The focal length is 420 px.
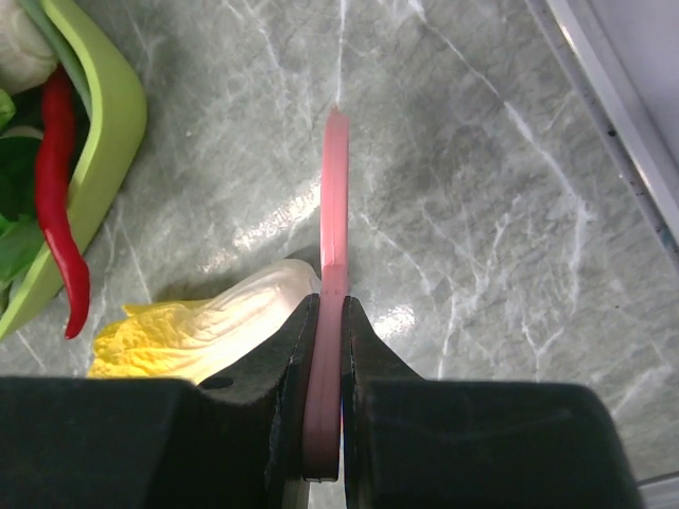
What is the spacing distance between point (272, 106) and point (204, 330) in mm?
183

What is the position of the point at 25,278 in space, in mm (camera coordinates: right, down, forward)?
(-263, 21, 337)

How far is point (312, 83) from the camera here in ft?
1.047

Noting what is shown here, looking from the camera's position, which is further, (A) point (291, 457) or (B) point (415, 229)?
(B) point (415, 229)

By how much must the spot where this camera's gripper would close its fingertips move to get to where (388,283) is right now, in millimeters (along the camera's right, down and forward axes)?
(39, 7, 194)

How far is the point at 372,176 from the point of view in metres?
0.325

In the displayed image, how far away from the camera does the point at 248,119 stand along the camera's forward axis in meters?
0.340

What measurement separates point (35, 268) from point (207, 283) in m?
0.134

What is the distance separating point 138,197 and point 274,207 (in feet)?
0.454

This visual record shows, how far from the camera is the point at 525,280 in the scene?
31.4 cm

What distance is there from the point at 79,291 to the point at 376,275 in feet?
0.730

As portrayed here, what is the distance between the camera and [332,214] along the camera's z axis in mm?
153

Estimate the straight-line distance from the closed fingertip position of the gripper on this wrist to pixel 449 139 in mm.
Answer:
200

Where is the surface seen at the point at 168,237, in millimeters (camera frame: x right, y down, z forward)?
(-168, -14, 390)

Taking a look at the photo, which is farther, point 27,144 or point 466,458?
point 27,144

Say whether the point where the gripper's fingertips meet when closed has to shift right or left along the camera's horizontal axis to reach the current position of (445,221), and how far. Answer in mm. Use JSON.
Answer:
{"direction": "right", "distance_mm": 80}

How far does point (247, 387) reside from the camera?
6.8 cm

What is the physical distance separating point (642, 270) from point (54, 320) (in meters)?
0.562

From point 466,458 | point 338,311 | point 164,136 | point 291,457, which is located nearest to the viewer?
point 466,458

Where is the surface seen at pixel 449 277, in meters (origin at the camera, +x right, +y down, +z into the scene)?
(0.080, 0.020, 0.329)

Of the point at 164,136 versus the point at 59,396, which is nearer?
the point at 59,396

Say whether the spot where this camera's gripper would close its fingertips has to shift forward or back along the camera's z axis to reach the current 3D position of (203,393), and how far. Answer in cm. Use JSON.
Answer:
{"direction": "back", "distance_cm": 11.3}

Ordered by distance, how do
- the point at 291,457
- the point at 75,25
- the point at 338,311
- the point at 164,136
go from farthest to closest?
the point at 164,136
the point at 75,25
the point at 338,311
the point at 291,457

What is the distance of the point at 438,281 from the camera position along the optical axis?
1.089 feet

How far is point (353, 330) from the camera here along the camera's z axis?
104mm

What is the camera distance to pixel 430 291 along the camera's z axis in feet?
1.101

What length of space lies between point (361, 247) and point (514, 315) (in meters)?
0.131
